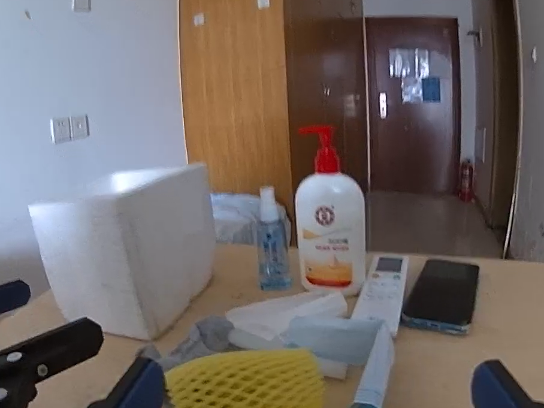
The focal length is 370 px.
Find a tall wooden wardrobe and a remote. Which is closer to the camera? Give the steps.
Tall wooden wardrobe: at (272, 3), depth ≈ 142.6 cm
Remote: at (381, 295), depth ≈ 40.0 cm
Depths: 40.0 < 142.6
Closer: remote
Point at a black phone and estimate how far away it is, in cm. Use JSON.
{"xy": [441, 301], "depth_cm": 39.5}
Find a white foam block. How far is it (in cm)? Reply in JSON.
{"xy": [125, 249], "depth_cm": 32.2}
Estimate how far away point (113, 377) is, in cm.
30.8
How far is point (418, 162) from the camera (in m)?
3.94
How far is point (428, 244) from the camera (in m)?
2.63
